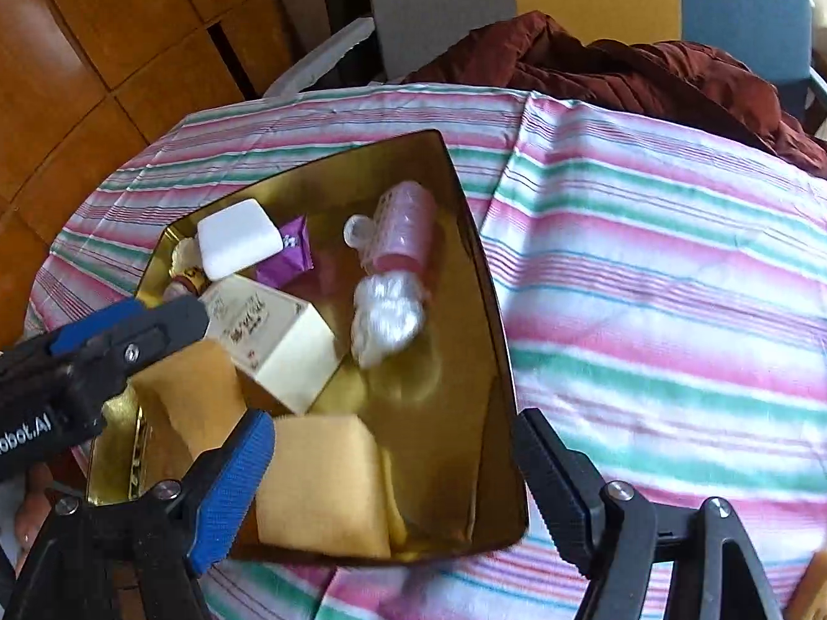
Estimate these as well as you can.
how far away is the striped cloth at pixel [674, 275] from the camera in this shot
Its depth is about 8.2 inches.
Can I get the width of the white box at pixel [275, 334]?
I'd put it at 2.0 inches.
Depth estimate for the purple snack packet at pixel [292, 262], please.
10.6 inches or so.
